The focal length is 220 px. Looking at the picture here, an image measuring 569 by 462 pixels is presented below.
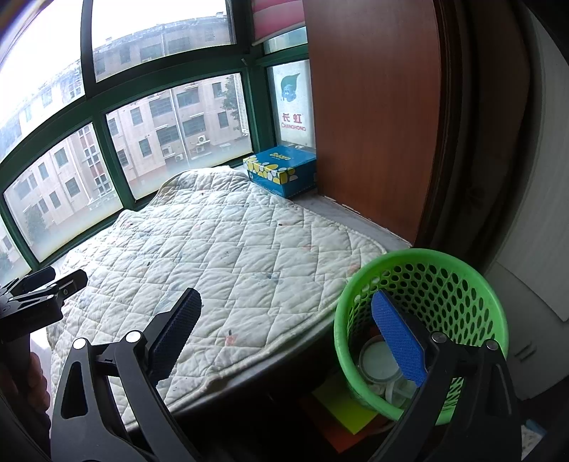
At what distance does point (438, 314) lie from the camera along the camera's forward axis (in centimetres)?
32.3

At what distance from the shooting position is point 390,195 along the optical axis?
1.295 ft

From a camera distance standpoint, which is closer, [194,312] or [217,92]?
[194,312]

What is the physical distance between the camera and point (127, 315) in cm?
32.8

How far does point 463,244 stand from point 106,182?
1292mm

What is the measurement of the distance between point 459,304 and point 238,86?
1.00 m

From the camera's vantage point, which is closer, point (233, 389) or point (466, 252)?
point (233, 389)

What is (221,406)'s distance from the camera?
231mm

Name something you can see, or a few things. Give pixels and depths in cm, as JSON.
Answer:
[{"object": "green perforated trash basket", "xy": [459, 284], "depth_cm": 27.6}, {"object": "brown wooden panel", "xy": [373, 117], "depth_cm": 34.1}, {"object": "round lid", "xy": [377, 363], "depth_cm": 31.7}]

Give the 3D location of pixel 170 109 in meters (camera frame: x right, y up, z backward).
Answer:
(-0.434, 0.449, -0.646)

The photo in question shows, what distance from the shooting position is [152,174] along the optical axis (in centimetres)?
72.3

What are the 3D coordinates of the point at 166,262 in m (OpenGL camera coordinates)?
(-0.274, -0.075, -0.444)

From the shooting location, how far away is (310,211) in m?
0.53

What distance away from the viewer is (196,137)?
2.516 feet

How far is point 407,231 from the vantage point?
1.292 ft

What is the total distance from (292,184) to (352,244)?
0.25 m

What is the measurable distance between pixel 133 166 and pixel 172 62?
16.25 inches

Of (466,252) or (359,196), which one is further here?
(466,252)
